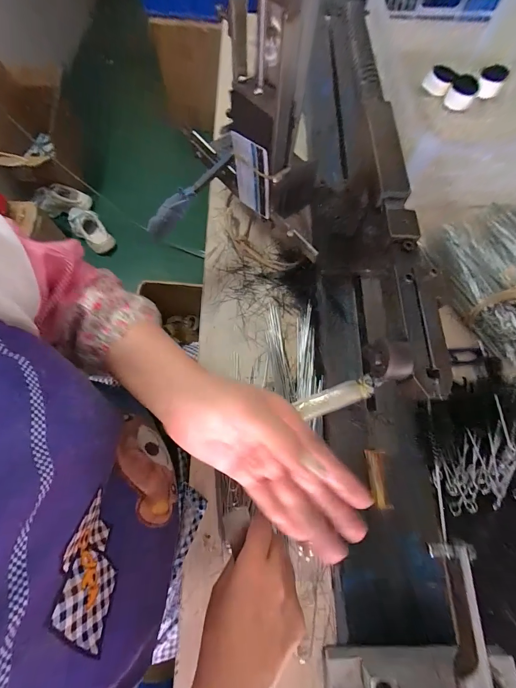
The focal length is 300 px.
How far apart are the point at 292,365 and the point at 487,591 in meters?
0.379

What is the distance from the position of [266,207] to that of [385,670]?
0.443 metres

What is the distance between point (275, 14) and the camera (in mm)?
228

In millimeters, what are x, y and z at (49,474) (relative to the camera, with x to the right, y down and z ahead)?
(-113, 71, 163)

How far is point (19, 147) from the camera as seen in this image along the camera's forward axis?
3.642 feet

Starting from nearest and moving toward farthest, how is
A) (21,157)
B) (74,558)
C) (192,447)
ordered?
1. (74,558)
2. (192,447)
3. (21,157)

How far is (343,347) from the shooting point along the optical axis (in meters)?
0.377

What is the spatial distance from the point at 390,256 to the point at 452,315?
19.7 centimetres

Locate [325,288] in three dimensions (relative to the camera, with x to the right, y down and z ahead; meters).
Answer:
(0.091, -0.074, 0.405)

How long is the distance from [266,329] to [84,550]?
0.289 metres

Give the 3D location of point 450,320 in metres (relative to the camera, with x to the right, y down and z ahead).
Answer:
(0.256, -0.032, 0.403)

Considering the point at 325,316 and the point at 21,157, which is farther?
the point at 21,157

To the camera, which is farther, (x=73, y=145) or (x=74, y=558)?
(x=73, y=145)

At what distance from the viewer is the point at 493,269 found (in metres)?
0.403

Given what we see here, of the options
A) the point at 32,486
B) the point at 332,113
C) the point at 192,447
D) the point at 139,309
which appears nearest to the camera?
the point at 32,486

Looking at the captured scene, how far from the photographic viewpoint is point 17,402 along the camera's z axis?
6.41 inches

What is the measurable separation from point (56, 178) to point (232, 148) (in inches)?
49.74

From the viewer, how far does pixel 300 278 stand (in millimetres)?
426

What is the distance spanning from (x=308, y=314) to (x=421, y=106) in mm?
459

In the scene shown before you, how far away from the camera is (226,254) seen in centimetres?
44.9

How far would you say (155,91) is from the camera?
3.343 feet

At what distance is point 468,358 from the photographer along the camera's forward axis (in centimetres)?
39.7

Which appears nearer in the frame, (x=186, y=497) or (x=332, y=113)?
(x=186, y=497)
